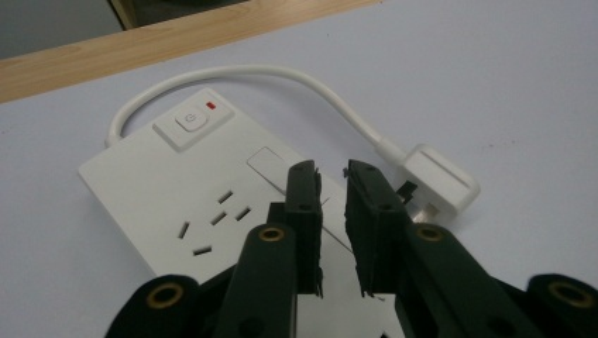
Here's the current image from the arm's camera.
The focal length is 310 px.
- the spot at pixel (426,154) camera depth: 14.6 cm
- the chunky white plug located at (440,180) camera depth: 14.0 cm
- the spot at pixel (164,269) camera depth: 12.7 cm
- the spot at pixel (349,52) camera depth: 24.6 cm
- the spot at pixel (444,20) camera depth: 27.0 cm
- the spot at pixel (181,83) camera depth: 22.0 cm
